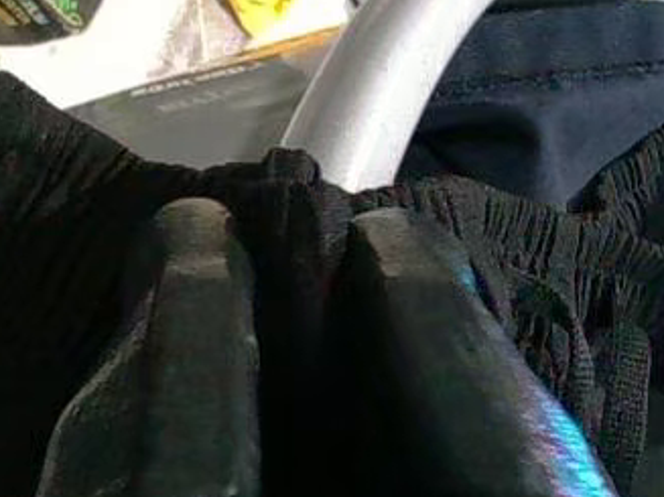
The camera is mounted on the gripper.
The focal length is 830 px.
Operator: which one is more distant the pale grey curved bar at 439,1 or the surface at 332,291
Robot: The pale grey curved bar at 439,1
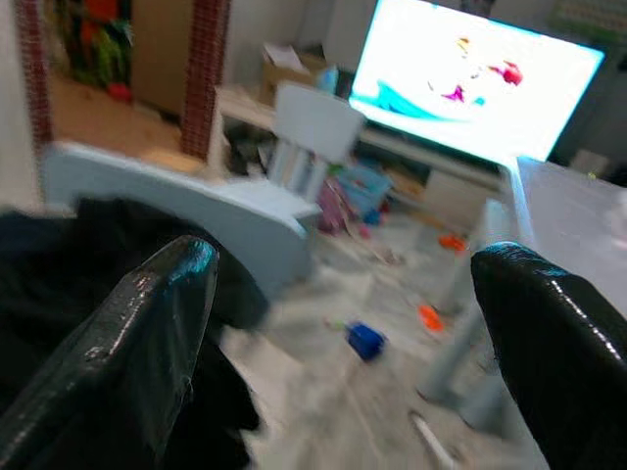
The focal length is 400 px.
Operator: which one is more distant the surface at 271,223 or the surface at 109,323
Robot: The surface at 271,223
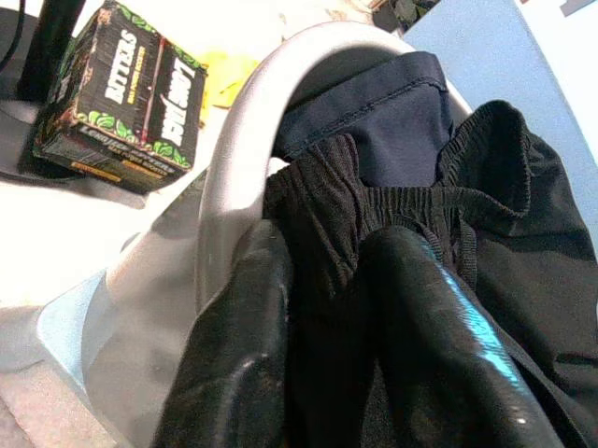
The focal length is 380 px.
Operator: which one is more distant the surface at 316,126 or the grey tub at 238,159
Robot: The surface at 316,126
